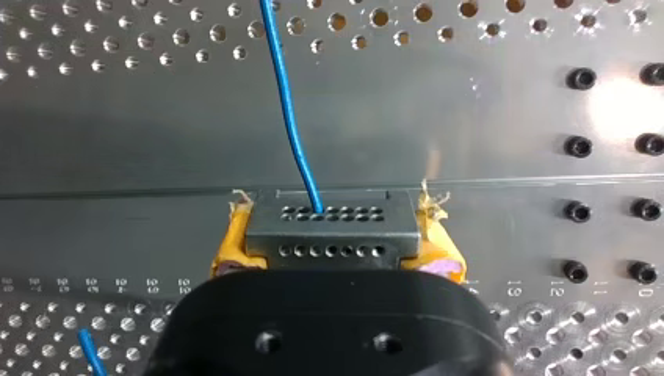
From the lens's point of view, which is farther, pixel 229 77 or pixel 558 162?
pixel 229 77

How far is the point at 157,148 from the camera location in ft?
0.876

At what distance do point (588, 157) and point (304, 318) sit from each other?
0.199 m

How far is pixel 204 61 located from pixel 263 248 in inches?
6.51

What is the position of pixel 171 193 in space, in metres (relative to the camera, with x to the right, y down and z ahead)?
(-0.093, -0.004, 0.272)

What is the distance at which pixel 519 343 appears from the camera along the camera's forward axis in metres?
0.253

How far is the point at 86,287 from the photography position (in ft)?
0.970

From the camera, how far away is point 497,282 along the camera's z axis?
9.78 inches

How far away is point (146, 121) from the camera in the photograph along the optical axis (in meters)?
0.265

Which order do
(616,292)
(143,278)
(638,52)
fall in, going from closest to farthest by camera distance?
(638,52) → (616,292) → (143,278)

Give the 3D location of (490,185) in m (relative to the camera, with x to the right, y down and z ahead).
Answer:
(0.079, -0.008, 0.239)

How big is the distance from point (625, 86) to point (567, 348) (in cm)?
13.4

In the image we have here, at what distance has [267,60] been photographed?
24.5 cm

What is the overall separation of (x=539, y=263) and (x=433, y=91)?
0.103 m

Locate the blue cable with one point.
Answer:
(287, 108)

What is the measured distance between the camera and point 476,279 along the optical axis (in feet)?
0.820

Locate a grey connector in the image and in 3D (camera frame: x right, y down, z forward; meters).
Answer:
(329, 231), at (-0.001, 0.008, 0.119)

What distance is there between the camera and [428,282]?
8.8 centimetres

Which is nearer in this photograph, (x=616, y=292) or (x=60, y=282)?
(x=616, y=292)
